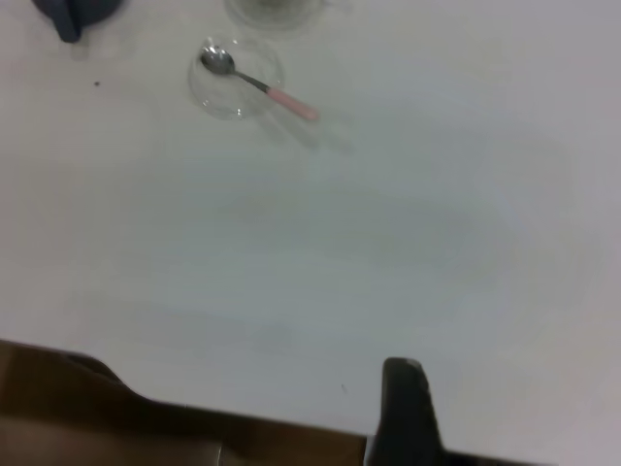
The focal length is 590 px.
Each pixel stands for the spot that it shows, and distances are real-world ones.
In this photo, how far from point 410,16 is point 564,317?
0.312 m

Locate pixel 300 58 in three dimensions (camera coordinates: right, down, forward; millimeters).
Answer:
(-5, -168, 553)

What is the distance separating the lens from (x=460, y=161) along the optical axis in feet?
1.695

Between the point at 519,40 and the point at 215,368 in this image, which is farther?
the point at 519,40

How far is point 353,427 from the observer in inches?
17.14

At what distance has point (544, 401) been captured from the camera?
444mm

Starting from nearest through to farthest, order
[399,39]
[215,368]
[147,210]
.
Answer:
1. [215,368]
2. [147,210]
3. [399,39]

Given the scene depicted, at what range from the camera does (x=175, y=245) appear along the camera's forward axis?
484 mm

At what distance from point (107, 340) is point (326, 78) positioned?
11.73 inches

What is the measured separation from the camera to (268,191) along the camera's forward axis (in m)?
0.503

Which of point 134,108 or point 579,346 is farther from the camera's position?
point 134,108

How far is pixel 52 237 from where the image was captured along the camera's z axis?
485mm

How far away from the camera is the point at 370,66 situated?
1.809 feet

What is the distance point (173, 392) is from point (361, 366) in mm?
142

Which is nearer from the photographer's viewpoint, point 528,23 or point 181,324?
point 181,324

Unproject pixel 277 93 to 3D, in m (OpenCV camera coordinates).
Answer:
(-0.026, -0.132, 0.538)

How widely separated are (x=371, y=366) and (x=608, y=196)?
9.95 inches

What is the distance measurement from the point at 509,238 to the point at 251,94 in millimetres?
259

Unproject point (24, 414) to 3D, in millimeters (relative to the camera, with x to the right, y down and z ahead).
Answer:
(-505, 317, 1073)

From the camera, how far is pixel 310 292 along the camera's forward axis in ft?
1.547

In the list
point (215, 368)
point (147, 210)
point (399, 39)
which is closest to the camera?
point (215, 368)

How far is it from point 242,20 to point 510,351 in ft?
1.258

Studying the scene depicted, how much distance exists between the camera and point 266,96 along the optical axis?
538mm
